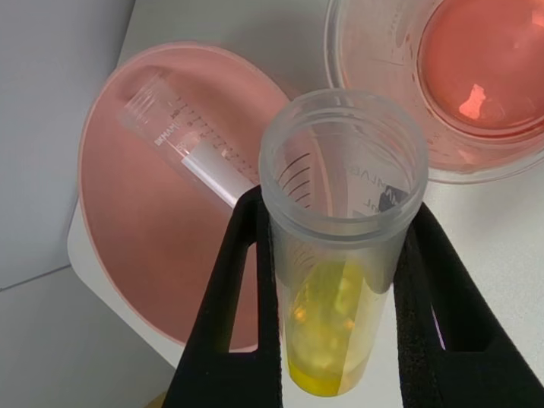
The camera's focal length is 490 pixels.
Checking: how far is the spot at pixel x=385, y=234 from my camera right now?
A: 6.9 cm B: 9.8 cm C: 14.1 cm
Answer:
B
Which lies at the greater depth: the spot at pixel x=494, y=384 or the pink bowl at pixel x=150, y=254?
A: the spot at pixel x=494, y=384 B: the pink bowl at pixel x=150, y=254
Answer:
B
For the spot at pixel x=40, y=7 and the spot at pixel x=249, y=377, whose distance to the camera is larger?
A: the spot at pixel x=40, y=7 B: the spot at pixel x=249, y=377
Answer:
A
